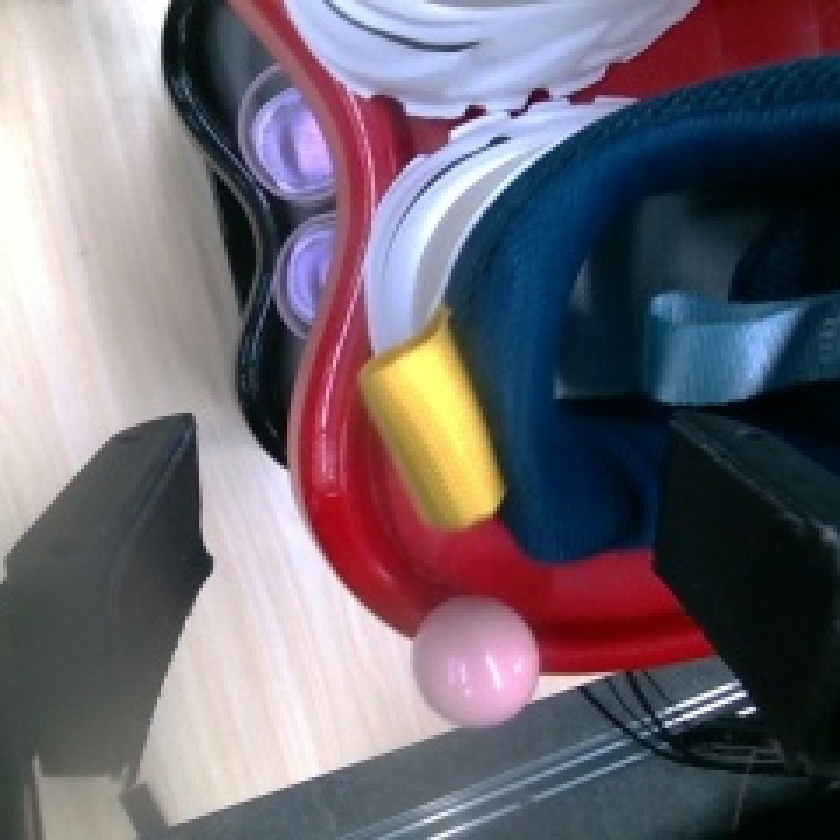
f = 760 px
- width of the pink ball at pixel column 474, row 659 in scene: 0.030 metres.
- the pink ball at pixel column 474, row 659 depth value: 0.176 metres.
